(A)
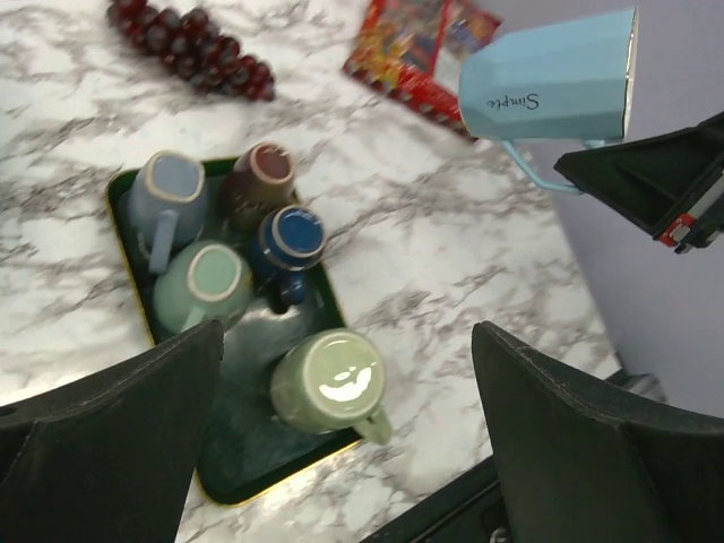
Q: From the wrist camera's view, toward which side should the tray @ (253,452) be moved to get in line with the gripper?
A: right
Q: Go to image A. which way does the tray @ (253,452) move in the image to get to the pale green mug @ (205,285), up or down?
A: up
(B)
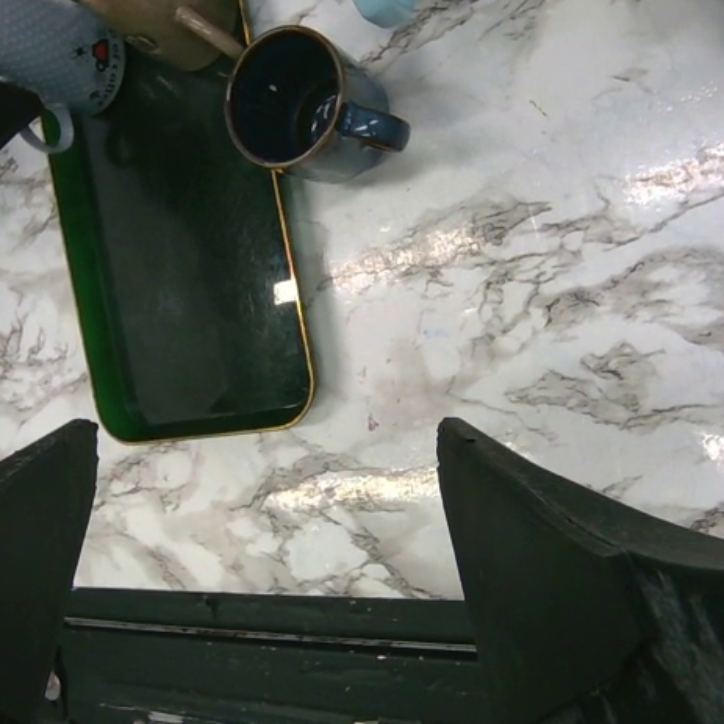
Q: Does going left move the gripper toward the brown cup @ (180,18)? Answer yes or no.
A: Yes
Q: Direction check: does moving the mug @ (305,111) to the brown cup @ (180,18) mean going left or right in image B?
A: left
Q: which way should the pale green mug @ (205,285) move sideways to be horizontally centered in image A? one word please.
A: right
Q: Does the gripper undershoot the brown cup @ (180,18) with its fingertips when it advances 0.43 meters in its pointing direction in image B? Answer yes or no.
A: No
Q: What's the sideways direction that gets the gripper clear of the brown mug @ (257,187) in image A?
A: right
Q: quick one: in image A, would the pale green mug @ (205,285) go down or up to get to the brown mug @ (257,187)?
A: up
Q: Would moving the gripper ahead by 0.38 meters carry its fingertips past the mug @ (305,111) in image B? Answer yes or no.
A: Yes
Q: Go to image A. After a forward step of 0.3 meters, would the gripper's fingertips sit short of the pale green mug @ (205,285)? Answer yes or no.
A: No
